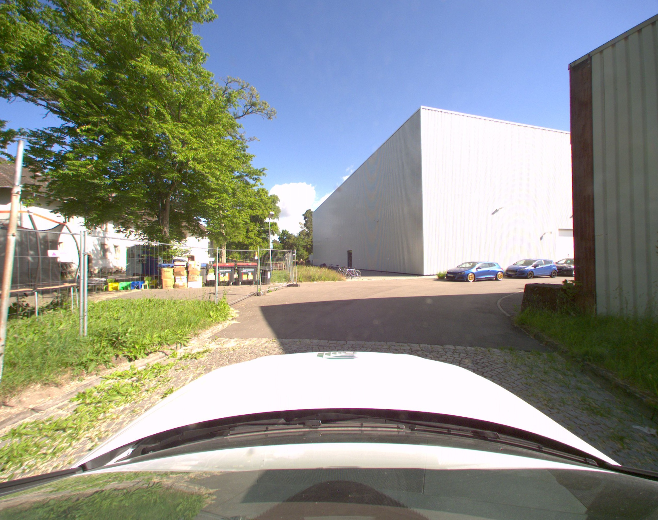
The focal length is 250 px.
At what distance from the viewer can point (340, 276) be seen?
18.9m

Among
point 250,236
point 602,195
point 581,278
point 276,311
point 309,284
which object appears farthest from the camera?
point 250,236

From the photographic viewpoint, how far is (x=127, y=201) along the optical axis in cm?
1514

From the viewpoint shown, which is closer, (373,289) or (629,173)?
(629,173)

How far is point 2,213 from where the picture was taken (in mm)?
5343

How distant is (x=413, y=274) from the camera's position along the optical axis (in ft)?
74.4

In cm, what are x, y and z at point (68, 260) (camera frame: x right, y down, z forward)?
(-2747, 22, 2556)

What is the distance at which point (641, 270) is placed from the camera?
178 inches

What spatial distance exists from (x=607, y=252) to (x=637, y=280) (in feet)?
2.18

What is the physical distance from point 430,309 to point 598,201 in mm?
4359

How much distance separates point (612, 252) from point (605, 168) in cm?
166

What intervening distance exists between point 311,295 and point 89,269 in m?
7.07

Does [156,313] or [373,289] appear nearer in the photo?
[156,313]

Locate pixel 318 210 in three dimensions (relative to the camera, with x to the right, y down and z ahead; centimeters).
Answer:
(-367, -1166, 6097)

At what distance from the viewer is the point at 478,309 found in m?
7.39

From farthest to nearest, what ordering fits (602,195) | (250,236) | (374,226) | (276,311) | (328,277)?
(250,236) → (374,226) → (328,277) → (276,311) → (602,195)

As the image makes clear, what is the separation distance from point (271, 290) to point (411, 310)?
6.97 m

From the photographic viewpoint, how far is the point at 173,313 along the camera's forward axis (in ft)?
17.5

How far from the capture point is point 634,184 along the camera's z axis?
457cm

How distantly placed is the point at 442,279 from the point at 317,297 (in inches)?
462

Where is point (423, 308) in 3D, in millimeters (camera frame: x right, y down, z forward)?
(2710, 1503, 7451)

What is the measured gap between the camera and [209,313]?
250 inches

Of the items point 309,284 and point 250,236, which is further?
point 250,236
